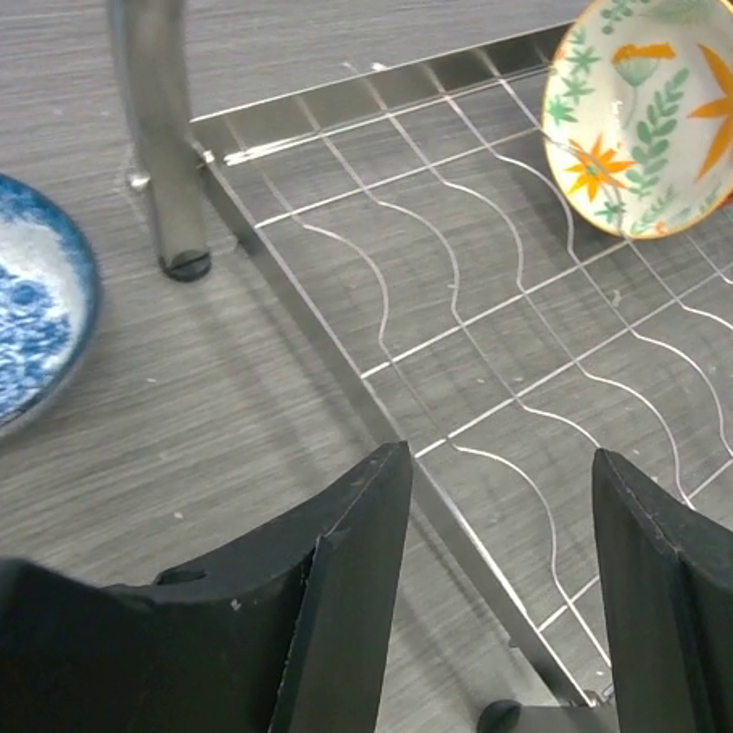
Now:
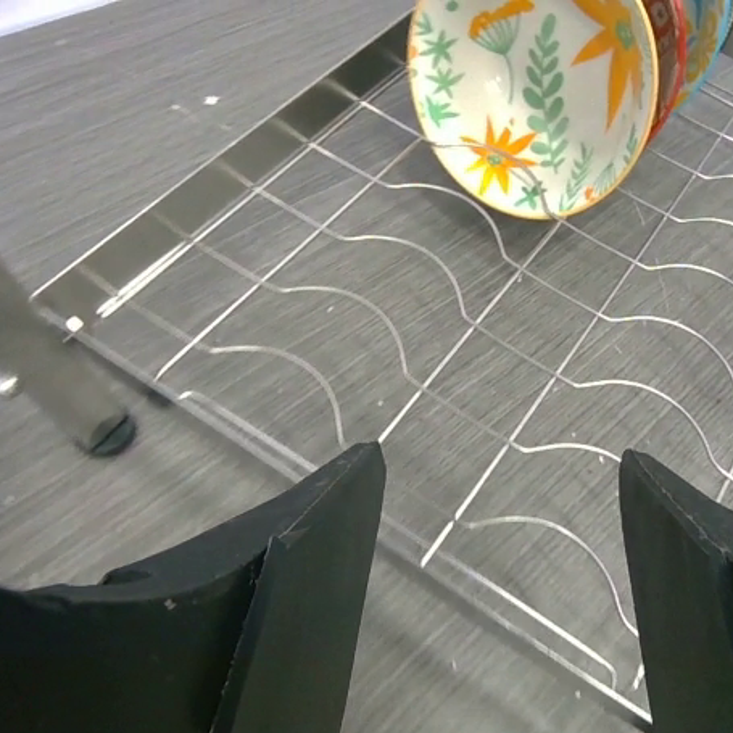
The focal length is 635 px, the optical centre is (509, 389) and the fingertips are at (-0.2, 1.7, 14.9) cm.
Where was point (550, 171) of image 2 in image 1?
[634, 198]
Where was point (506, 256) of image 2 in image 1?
[571, 251]
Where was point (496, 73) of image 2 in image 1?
[621, 99]
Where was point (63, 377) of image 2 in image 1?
[179, 197]
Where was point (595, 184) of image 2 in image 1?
[668, 221]
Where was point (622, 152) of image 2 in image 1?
[701, 202]
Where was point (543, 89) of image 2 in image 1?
[655, 128]
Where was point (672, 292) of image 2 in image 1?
[698, 335]
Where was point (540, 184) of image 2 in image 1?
[622, 205]
